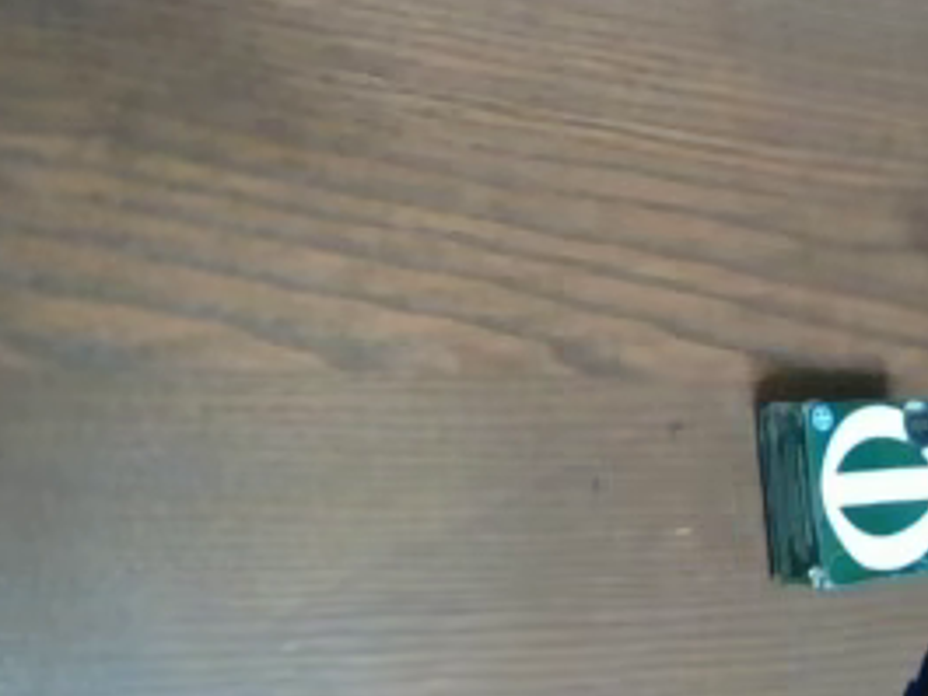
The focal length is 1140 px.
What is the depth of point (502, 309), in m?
0.380
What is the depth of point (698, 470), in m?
0.397
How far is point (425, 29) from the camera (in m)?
0.388
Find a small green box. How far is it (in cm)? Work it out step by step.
Pixel: (849, 449)
Opposite edges: (848, 403), (865, 580)
Size in pixels = √((865 - 848)² + (580 - 403)²) = 178 px
Physical size ≈ 6.0 cm
Distance = focal length · physical size / size in pixels = 1140 · 6.0 / 178 = 38.4 cm
